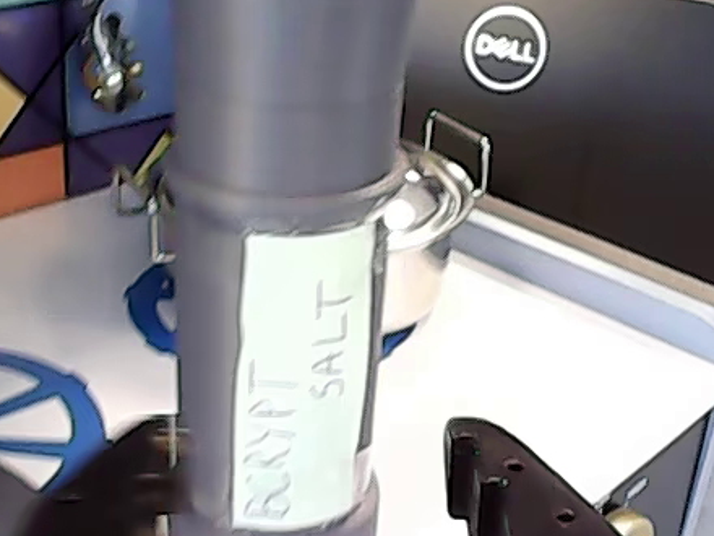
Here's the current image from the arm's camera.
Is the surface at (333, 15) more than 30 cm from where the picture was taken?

No

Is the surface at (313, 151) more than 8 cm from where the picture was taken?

Yes

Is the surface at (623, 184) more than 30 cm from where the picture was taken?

Yes

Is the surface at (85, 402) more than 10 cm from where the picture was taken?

Yes

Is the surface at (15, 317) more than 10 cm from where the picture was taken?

Yes

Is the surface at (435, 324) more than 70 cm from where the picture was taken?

No

